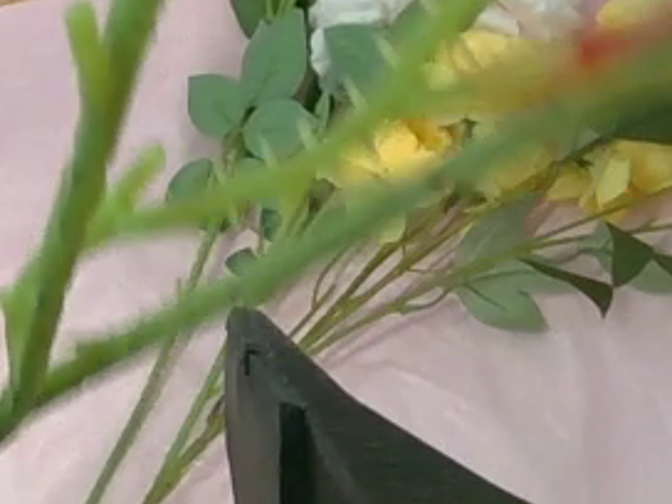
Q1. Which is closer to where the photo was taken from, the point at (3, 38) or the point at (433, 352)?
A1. the point at (433, 352)

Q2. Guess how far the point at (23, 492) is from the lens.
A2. about 0.544 m

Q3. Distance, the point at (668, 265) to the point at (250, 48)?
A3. about 0.228 m

